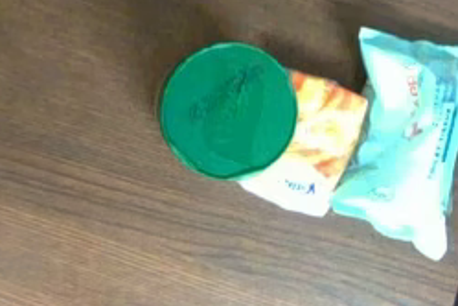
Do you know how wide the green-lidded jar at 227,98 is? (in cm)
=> 6.5cm
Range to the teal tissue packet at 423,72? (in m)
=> Close to 0.340m.
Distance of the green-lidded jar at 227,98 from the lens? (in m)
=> Estimated at 0.285m.
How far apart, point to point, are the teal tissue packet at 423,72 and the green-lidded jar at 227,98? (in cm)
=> Straight line: 13.1cm.
